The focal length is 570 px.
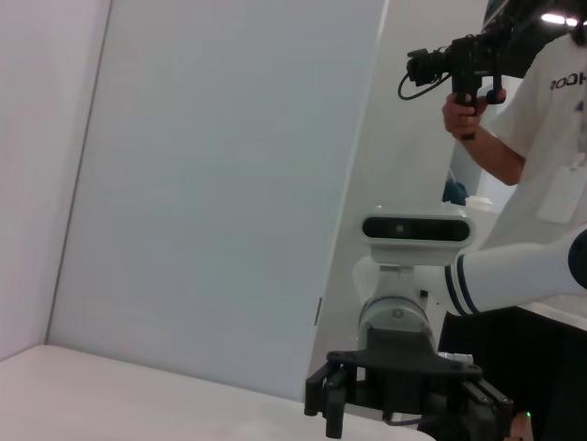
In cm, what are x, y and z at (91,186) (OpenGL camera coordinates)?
(-29.4, 4.9, -83.3)

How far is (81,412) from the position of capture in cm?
65.3

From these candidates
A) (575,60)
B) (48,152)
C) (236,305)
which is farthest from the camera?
(575,60)

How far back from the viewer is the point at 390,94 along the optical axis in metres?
1.747

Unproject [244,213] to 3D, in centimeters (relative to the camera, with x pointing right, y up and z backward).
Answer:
(-7.1, 1.0, -82.5)

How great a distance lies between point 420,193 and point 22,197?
50.15 inches

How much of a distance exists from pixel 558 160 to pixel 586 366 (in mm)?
331

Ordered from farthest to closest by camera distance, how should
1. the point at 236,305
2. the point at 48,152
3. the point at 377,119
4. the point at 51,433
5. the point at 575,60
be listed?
the point at 377,119
the point at 575,60
the point at 236,305
the point at 48,152
the point at 51,433

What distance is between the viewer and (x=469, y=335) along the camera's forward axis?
1114 millimetres

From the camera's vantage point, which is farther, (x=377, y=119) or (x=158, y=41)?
(x=377, y=119)

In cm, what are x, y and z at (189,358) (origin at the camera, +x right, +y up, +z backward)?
(-15.4, -20.4, -84.5)

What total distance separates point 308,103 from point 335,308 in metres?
0.882

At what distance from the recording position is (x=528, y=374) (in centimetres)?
99.2

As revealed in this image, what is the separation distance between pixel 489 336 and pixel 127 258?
0.674m

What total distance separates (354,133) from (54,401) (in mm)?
516

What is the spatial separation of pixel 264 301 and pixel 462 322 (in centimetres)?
48.0

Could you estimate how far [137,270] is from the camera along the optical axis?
0.837 m

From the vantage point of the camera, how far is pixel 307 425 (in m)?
0.756

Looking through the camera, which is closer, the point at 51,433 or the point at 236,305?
the point at 51,433

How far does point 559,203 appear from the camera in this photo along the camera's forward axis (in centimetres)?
93.5

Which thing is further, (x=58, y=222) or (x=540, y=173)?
(x=540, y=173)

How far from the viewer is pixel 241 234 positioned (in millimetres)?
827

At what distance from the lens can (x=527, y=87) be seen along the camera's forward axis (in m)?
1.082
